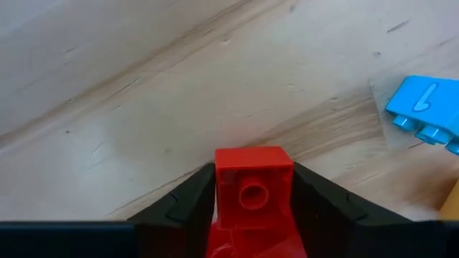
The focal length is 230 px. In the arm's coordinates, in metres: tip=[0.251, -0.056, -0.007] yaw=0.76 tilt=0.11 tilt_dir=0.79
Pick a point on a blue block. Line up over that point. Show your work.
Blue block: at (423, 107)
Going straight down, the gripper lands at: (252, 171)
Gap right in the image ≈ 0.071 m
Gap up in the image ≈ 0.031 m
Image right, in the arm's axes = (cos(yaw), sin(yaw)) = (cos(0.76), sin(0.76)) = (0.725, 0.689)
Image up, in the arm's axes = (-sin(yaw), cos(yaw)) = (-0.689, 0.725)
Move = gap right * image right + gap up * image up = 0.071 * (0.725, 0.689) + 0.031 * (-0.689, 0.725) = (0.030, 0.071) m
Target = tip + move = (0.251, -0.056) + (0.030, 0.071) = (0.281, 0.015) m
Length of the move = sqrt(0.030^2 + 0.071^2) = 0.077 m
Lined up before the move (within 0.02 m)? 0.077 >= 0.02, so no
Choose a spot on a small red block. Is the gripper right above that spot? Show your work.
Small red block: at (252, 188)
Going straight down, the gripper lands at: (252, 171)
Gap right in the image ≈ -0.004 m
Gap up in the image ≈ 0.002 m
Image right, in the arm's axes = (cos(yaw), sin(yaw)) = (cos(0.76), sin(0.76)) = (0.725, 0.689)
Image up, in the arm's axes = (-sin(yaw), cos(yaw)) = (-0.689, 0.725)
Move = gap right * image right + gap up * image up = -0.004 * (0.725, 0.689) + 0.002 * (-0.689, 0.725) = (-0.004, -0.001) m
Target = tip + move = (0.251, -0.056) + (-0.004, -0.001) = (0.247, -0.057) m
Length of the move = sqrt((-0.004)^2 + (-0.001)^2) = 0.004 m
Lined up (within 0.02 m)? 0.004 < 0.02, so yes
